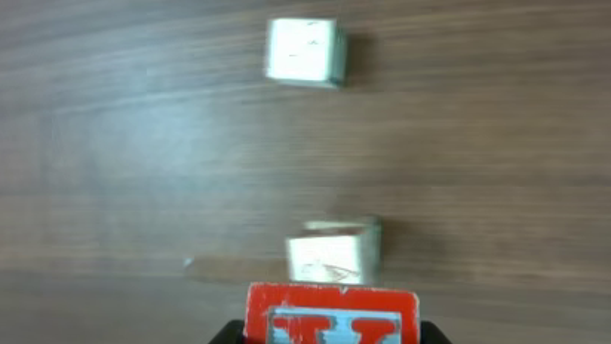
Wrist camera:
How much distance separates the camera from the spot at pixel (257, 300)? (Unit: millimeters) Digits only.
84
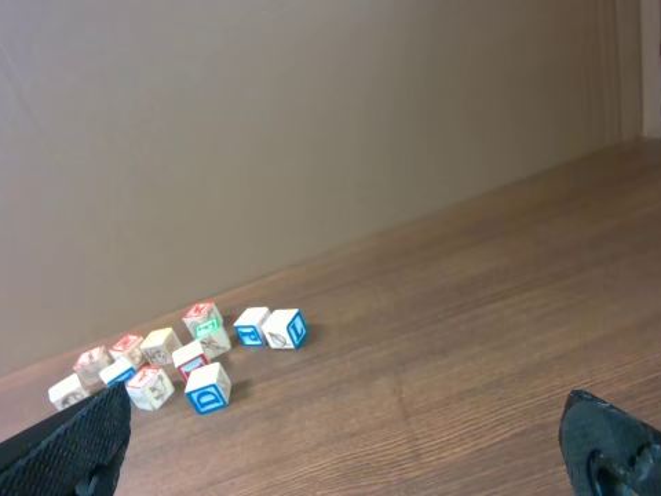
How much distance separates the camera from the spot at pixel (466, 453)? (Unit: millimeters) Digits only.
287
